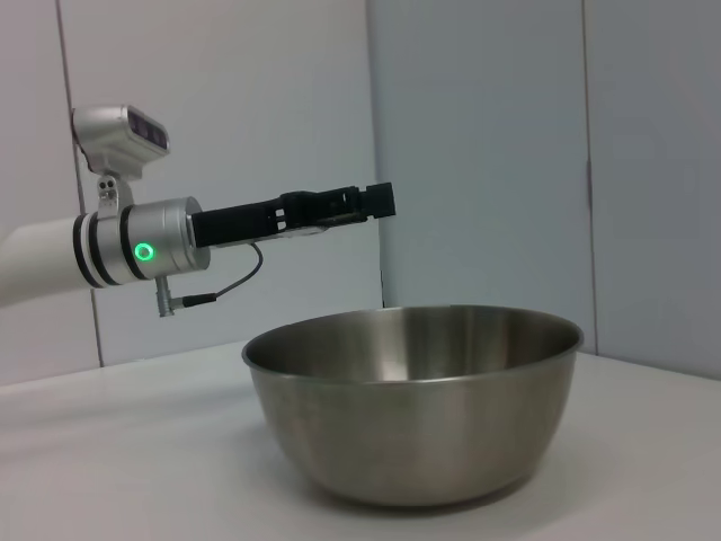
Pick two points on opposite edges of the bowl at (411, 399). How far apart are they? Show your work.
True size ≈ 17.8 cm
Opposite edges: (264, 411), (566, 402)
Apparent size = √((566 − 264)² + (411 − 402)²) = 302 px
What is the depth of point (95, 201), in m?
0.79
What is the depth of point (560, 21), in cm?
69.2
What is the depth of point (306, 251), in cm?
95.0
